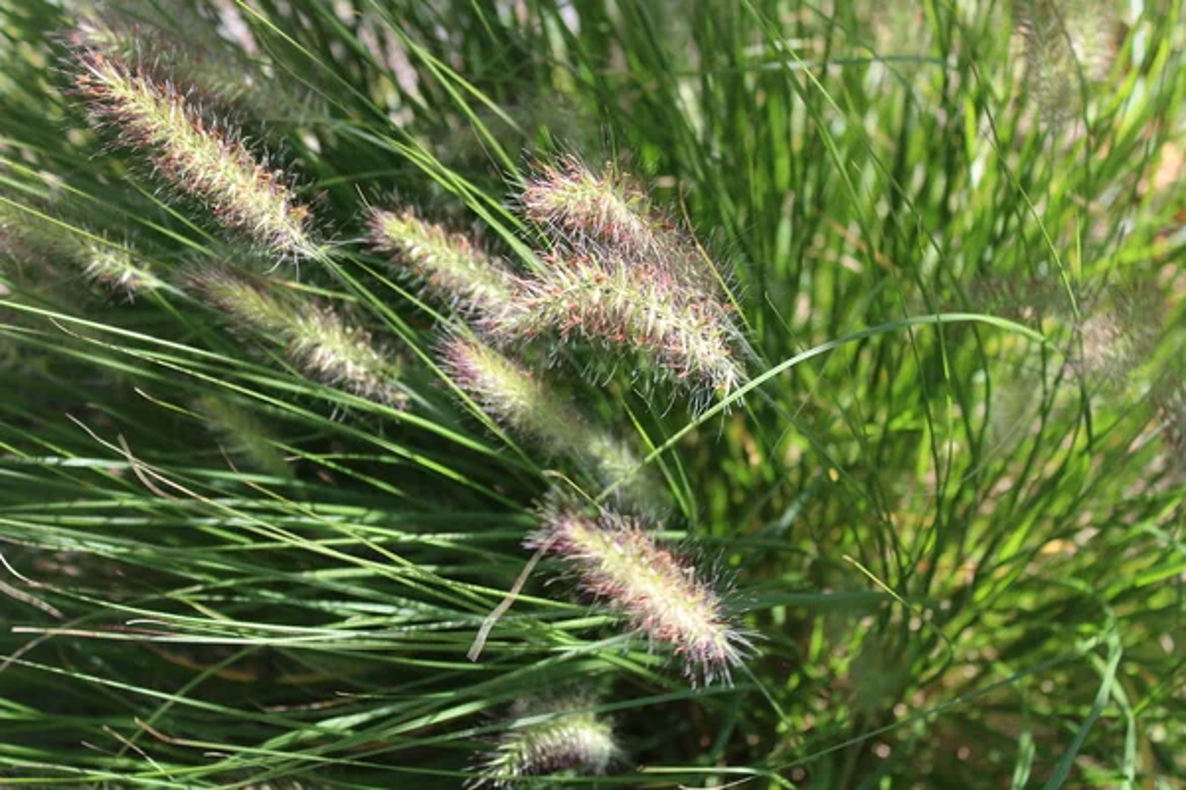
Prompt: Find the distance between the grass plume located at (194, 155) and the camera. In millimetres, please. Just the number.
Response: 634

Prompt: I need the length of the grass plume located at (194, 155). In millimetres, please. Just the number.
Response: 101

